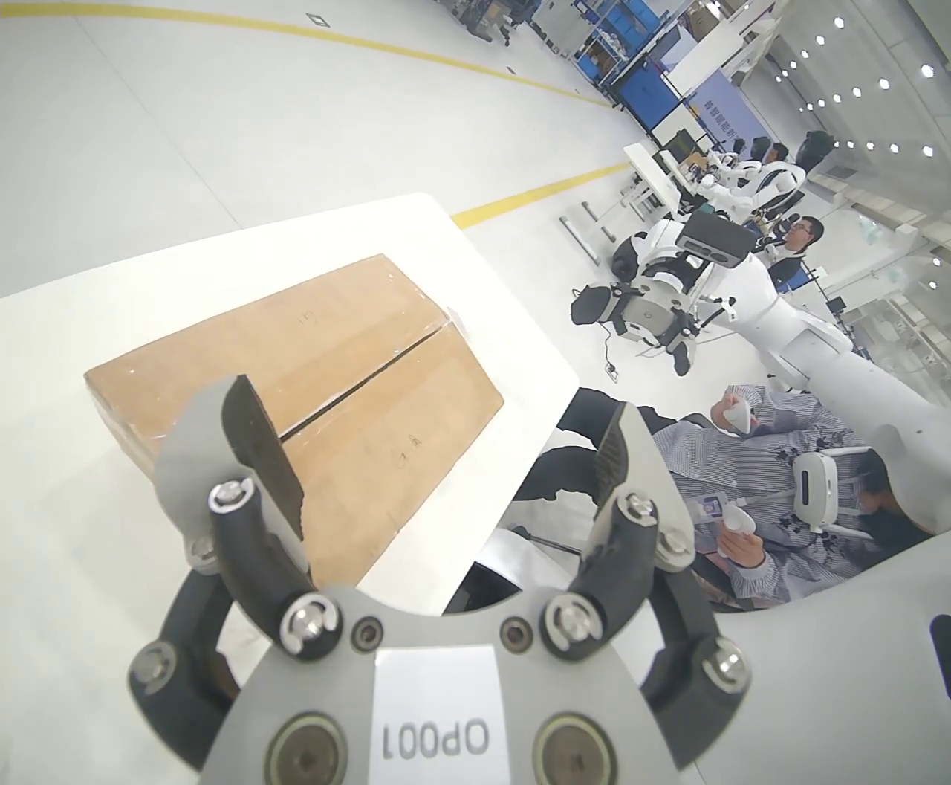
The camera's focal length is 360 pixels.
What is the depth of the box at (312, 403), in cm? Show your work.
Actual span ≈ 24.0 cm
Edge pixels: (210, 319), (426, 497)
Span in the image = sqrt((426 - 210)^2 + (497 - 319)^2) = 280 px
Depth = focal length * actual span / span in the image = 360 * 24.0 / 280 = 30.9 cm
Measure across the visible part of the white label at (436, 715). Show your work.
Actual span ≈ 1.9 cm
Edge pixels: (373, 715), (503, 715)
Span in the image = 503 - 373 = 130 px
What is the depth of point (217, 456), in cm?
8.1
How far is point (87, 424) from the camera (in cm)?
33.3
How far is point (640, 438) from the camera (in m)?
0.107
